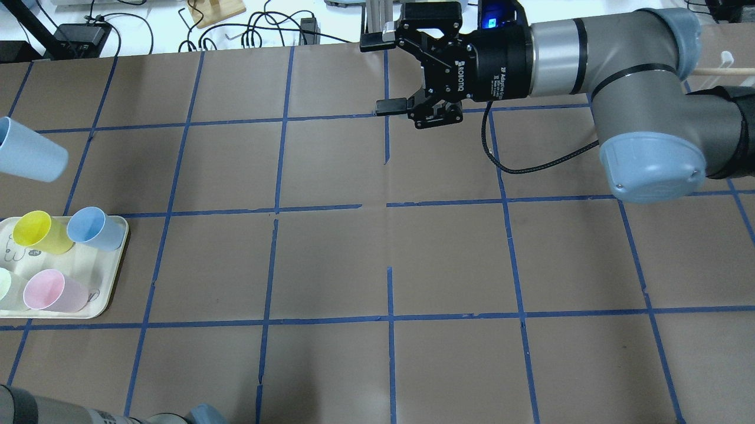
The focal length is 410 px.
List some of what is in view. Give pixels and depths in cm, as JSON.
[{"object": "pale green plastic cup", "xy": [14, 300], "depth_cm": 77.5}]
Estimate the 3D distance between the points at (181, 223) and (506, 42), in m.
0.763
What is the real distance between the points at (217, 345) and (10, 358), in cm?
40.7
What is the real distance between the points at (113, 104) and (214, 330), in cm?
66.4
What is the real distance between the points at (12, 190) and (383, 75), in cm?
91.1
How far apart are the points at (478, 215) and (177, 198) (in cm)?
66.0
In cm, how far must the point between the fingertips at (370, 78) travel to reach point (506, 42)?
15.0
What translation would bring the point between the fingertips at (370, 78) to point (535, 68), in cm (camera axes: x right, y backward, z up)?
16.7, 5.8, -0.8
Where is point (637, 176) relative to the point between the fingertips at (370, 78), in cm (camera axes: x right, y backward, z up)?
23.2, 11.6, -12.2
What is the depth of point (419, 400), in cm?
71.9
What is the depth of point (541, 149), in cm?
91.6
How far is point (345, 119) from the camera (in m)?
0.987
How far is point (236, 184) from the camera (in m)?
0.929
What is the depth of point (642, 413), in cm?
70.0
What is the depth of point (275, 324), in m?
0.793
